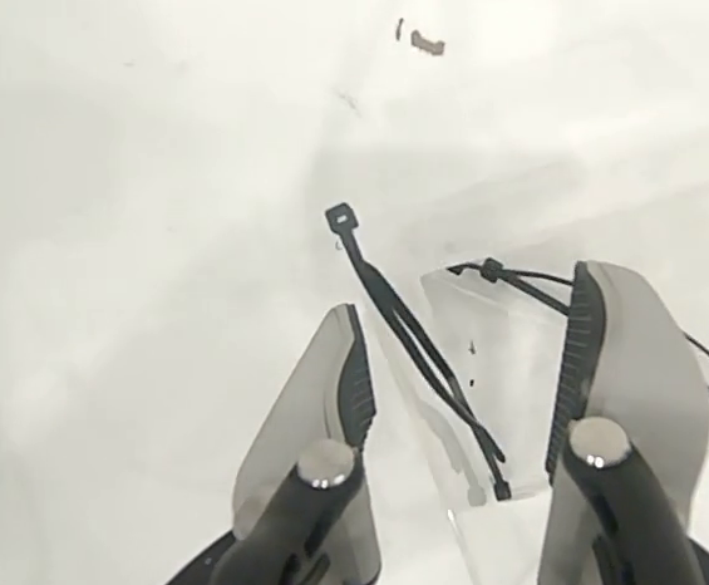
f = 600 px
Prompt: What is the depth value of the spot at (636, 561)? (in cm)
Response: 6.8 cm

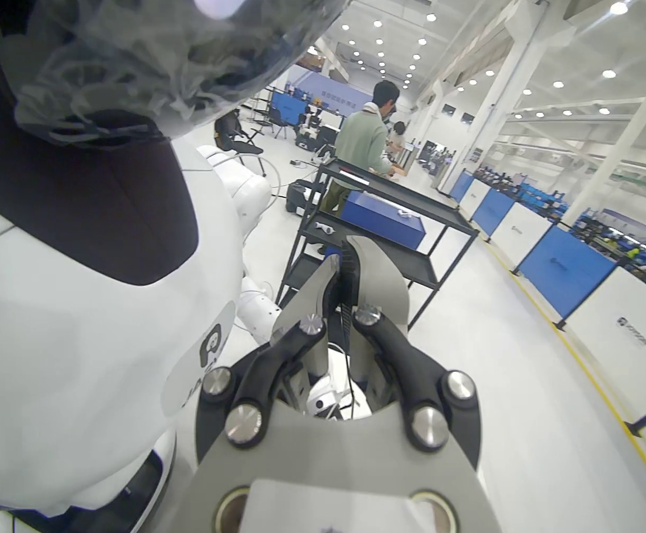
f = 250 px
Prompt: What is the depth value of the spot at (366, 140)? (in cm)
Response: 198.4 cm

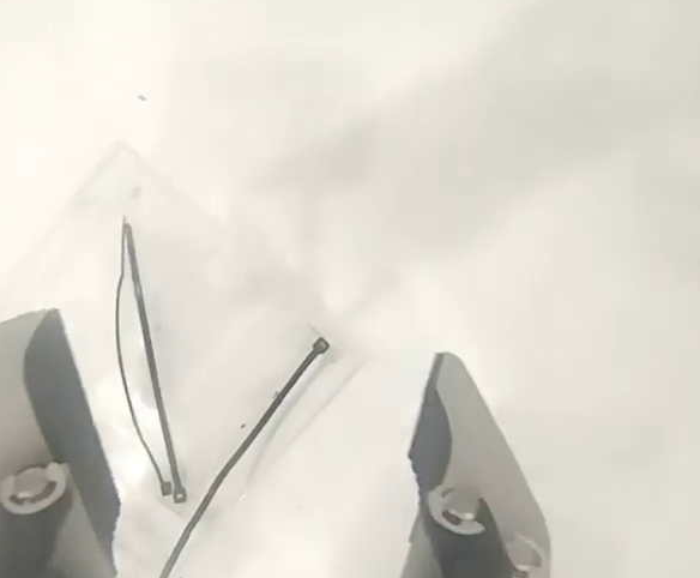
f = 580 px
Prompt: What is the depth value of the spot at (17, 445)? (in cm)
Response: 8.3 cm

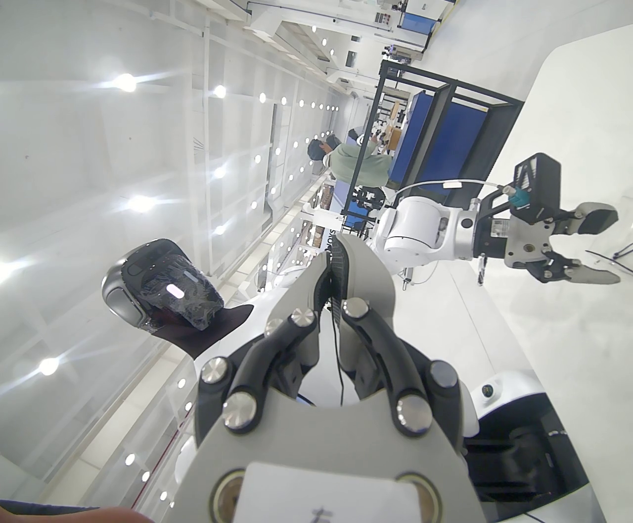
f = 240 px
Prompt: What is the depth value of the spot at (97, 76)? (in cm)
Response: 247.6 cm

